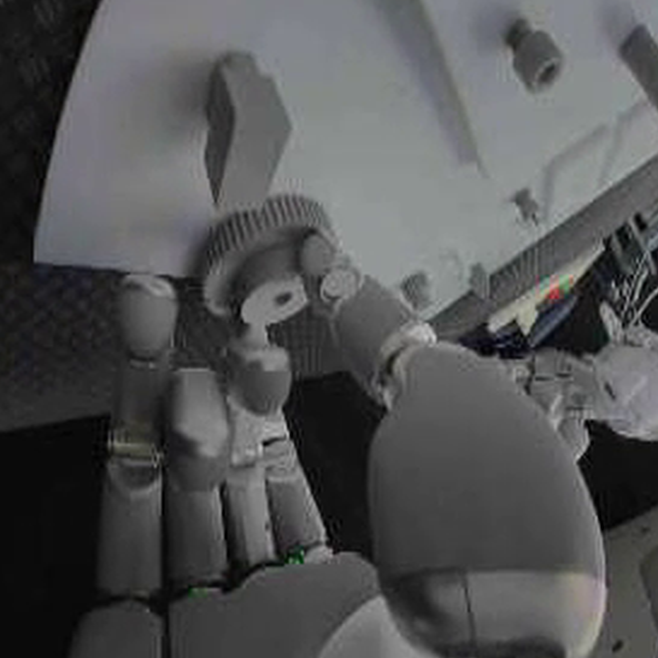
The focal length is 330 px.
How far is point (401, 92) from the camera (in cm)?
9.1
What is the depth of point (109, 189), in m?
0.074
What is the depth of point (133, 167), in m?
0.073
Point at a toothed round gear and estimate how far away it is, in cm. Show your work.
Pixel: (280, 225)
Endpoints: (202, 281), (319, 205)
Span in pixels = sqrt((319 - 202)^2 + (281 - 205)^2) = 140 px
True span ≈ 5.0 cm
Depth = focal length * true span / span in pixels = 330 * 5.0 / 140 = 11.8 cm
